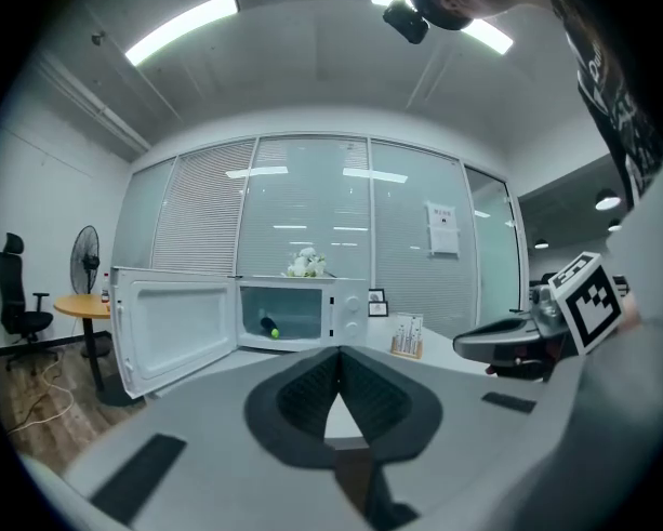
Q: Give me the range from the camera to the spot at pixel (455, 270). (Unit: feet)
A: 4.1
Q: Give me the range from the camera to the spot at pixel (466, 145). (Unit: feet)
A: 4.7
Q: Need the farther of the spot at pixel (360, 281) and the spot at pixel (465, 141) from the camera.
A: spot at pixel (465, 141)
